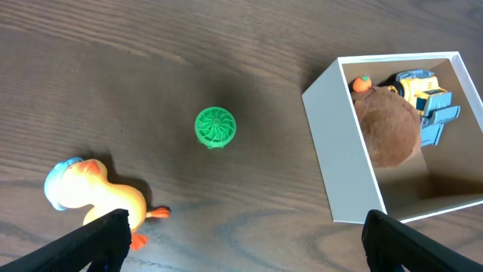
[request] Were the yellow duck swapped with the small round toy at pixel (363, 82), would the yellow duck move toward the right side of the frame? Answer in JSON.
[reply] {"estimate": "yes"}
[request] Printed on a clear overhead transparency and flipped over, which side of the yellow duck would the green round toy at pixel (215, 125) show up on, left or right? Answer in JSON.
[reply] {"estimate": "left"}
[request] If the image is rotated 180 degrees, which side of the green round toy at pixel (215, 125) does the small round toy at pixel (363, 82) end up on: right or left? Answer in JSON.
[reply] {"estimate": "left"}
